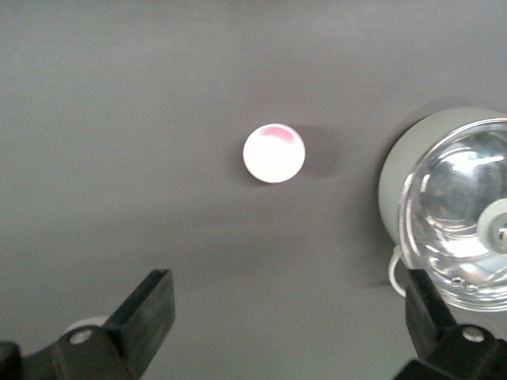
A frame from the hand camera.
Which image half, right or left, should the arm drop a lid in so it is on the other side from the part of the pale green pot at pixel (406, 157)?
Left

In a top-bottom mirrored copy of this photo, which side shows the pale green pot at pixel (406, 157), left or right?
Right

